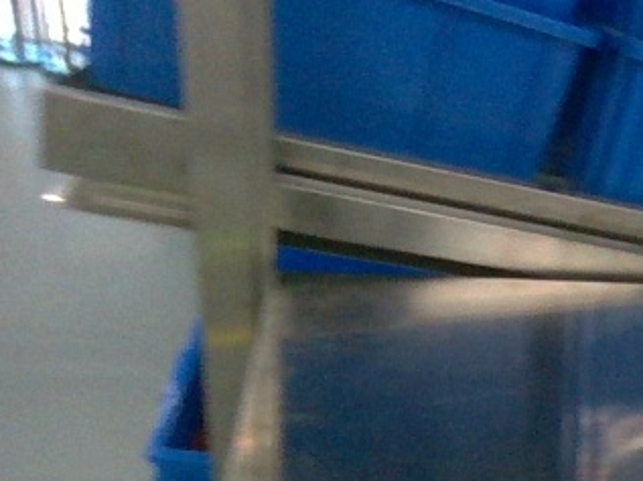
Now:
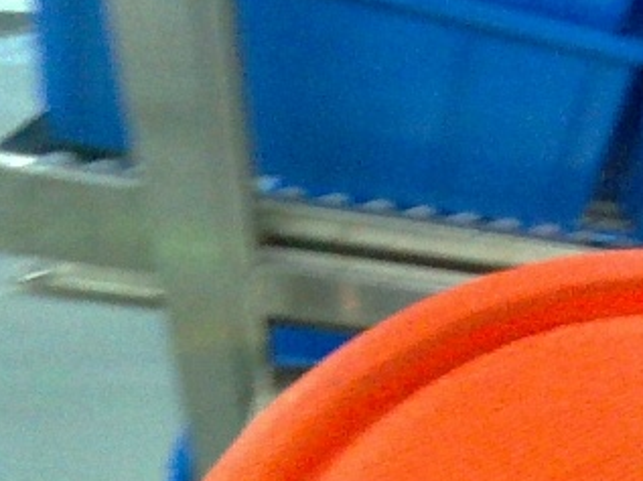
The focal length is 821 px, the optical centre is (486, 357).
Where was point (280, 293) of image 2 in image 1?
[291, 206]
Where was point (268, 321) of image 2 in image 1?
[278, 232]
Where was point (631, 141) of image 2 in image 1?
[576, 115]
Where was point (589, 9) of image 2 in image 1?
[544, 0]
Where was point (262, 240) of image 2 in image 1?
[276, 167]
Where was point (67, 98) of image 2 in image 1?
[111, 56]
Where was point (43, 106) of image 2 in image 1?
[92, 56]
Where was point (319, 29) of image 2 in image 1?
[326, 4]
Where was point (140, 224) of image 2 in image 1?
[176, 149]
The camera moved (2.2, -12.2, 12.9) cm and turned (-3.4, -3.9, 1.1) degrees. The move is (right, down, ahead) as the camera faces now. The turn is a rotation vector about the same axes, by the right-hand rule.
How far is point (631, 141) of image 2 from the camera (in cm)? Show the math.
In image 1: (576, 115)
Lens distortion: small
Corrected for the turn = (576, 115) rotated by (3.4, 3.9, -1.1) degrees = (630, 56)
Disparity in y = 56 - 141 = -85 px
Pixels from centre = 56 - 357 = -301 px
Depth = (focal length * move down - pixels from centre * move ahead) / disparity = (821 * (-12.2) - (-301) * 12.9) / (-85) = (-10016.2 - (-3882.9)) / (-85) = -6133.3 / (-85) = 72.2 cm
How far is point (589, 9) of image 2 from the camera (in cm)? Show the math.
In image 1: (544, 0)
Lens distortion: small
Corrected for the turn = (544, 0) rotated by (3.4, 3.9, -1.1) degrees = (595, -64)
Disparity in y = -64 - 9 = -73 px
Pixels from centre = -64 - 357 = -421 px
Depth = (focal length * move down - pixels from centre * move ahead) / disparity = (821 * (-12.2) - (-421) * 12.9) / (-73) = (-10016.2 - (-5430.9)) / (-73) = -4585.3 / (-73) = 62.8 cm
